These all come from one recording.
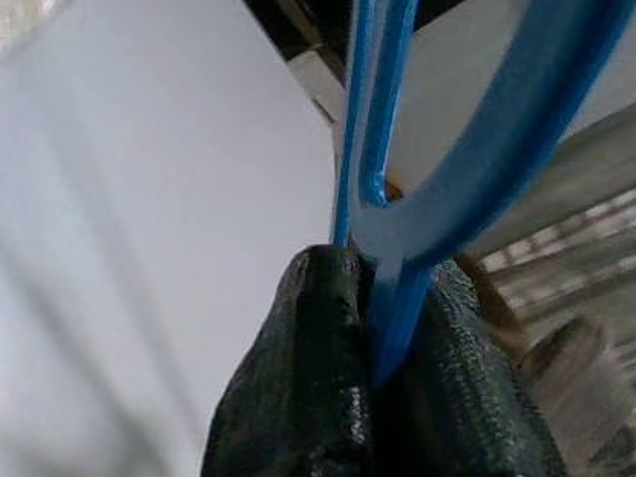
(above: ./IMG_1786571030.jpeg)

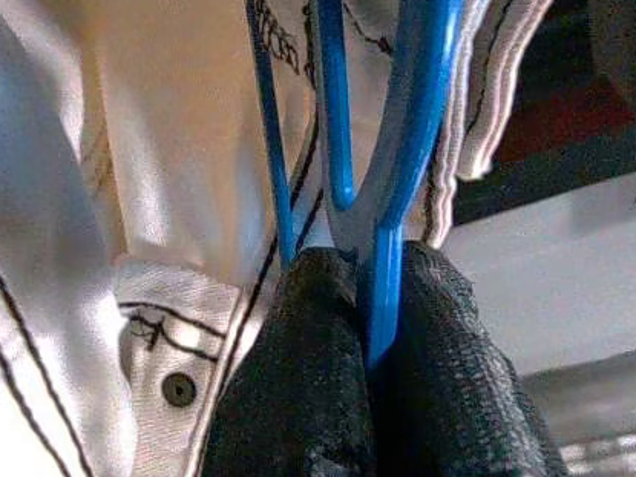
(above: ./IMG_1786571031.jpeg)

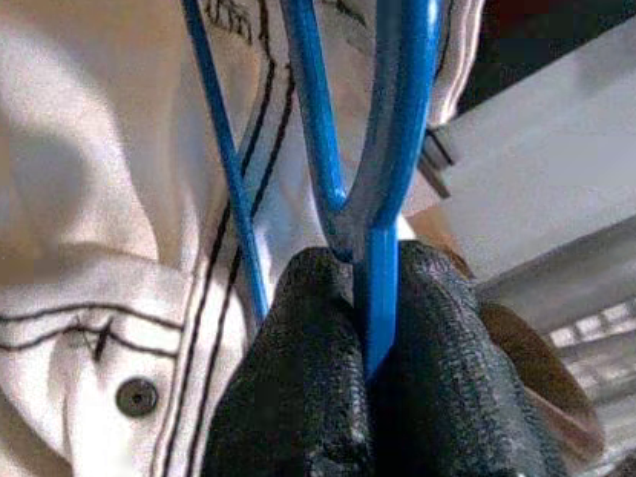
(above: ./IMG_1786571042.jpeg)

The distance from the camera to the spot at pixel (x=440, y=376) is 7 cm.
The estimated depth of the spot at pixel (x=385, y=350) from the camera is 7 cm.
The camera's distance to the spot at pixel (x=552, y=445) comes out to 6 cm.
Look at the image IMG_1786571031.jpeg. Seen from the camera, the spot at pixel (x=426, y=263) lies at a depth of 8 cm.
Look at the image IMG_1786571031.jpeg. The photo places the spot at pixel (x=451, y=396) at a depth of 6 cm.
